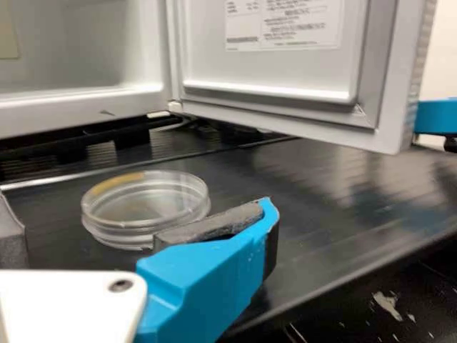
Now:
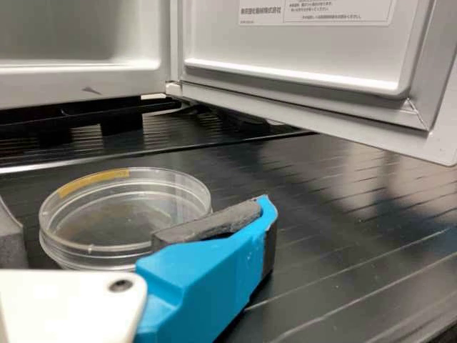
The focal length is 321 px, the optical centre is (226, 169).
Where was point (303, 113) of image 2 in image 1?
[282, 120]
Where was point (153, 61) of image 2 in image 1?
[157, 85]
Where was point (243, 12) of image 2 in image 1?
[228, 41]
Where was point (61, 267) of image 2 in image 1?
[100, 242]
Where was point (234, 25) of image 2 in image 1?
[222, 52]
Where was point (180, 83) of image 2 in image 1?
[180, 101]
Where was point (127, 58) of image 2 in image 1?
[134, 83]
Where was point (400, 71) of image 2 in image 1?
[349, 83]
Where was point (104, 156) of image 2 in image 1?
[120, 166]
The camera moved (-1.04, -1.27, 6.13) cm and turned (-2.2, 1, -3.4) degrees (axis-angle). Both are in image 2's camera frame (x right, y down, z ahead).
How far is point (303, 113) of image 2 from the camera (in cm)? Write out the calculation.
In image 1: (282, 120)
Lens distortion: small
Corrected for the turn = (282, 120) rotated by (2.2, -1, 3.4) degrees = (280, 111)
Parallax in x = 280 - 303 = -23 px
Pixels from centre = 280 - 226 = 54 px
Depth = (focal length * move right - pixels from centre * move ahead) / parallax = (321 * (-1.04) - 54 * 6.13) / (-23) = (-333.84 - 331.02) / (-23) = -664.86 / (-23) = 28.9 cm
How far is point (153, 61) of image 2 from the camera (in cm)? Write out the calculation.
In image 1: (157, 85)
Lens distortion: small
Corrected for the turn = (157, 85) rotated by (2.2, -1, 3.4) degrees = (156, 67)
Parallax in y = 67 - 61 = 6 px, too small to triangulate
Depth by eye ≈ 42.5 cm
